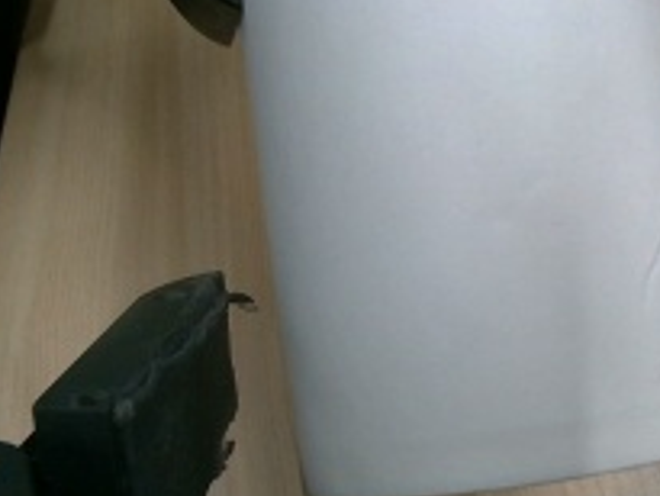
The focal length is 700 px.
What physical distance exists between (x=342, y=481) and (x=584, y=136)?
0.051m

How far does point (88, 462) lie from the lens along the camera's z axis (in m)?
0.068

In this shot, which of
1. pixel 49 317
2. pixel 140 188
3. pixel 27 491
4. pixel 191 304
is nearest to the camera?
pixel 27 491

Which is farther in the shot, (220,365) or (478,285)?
(220,365)

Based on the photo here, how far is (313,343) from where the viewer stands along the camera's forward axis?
0.079m

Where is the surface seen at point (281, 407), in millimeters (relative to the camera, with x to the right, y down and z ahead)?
(-14, 47, 206)

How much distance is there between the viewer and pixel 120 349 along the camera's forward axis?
0.080m

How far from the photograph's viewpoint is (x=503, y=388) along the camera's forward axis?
0.067 metres

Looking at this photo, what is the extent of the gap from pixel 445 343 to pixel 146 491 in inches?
1.32

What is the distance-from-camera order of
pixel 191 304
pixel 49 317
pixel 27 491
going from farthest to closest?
pixel 49 317 > pixel 191 304 > pixel 27 491

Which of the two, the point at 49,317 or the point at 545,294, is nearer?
the point at 545,294

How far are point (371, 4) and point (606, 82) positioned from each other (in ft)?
0.085

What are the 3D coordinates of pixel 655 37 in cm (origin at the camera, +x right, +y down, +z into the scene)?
(3.6, -2.3, 7.4)

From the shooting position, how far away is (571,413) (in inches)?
2.61

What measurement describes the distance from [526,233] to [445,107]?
0.015 meters

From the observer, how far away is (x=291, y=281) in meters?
0.080

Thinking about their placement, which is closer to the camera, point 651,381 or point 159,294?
point 651,381

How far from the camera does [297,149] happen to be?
0.079 meters

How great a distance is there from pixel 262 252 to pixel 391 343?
177 mm

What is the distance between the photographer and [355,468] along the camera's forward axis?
87mm

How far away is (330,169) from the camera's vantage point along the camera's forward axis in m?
0.076

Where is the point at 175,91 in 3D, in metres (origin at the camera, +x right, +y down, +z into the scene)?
(-0.065, -0.067, 0.315)

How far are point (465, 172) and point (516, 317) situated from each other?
1.5 cm
